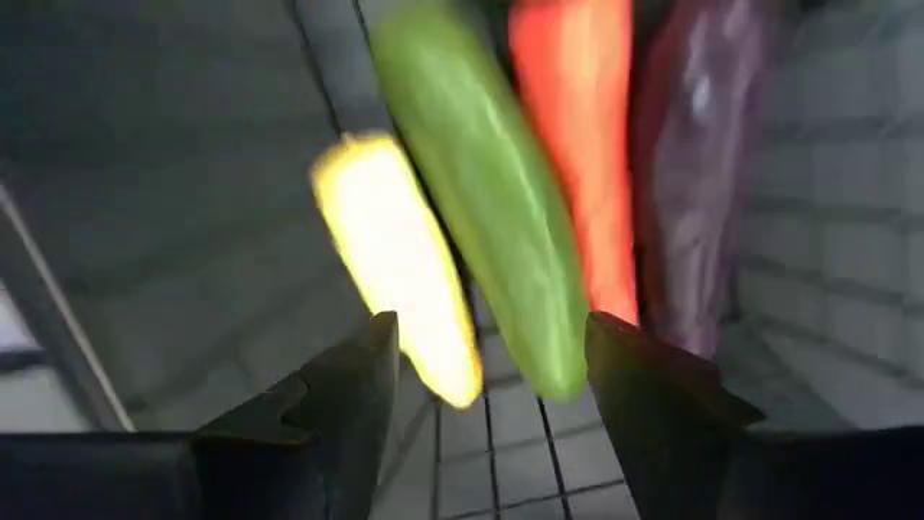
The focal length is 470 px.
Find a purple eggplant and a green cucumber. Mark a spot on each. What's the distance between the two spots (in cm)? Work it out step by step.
Purple eggplant: at (709, 159), depth ≈ 16.5 cm
Green cucumber: at (484, 230), depth ≈ 16.9 cm
Difference across the image ≈ 8.3 cm
Depth difference = 16.9 − 16.5 = 0.4 cm
Total distance = √(difference across the image² + depth difference²) = √(8.3² + 0.4²) = 8.3 cm
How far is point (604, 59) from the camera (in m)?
0.156
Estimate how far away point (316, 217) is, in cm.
21.6
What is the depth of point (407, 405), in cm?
23.7
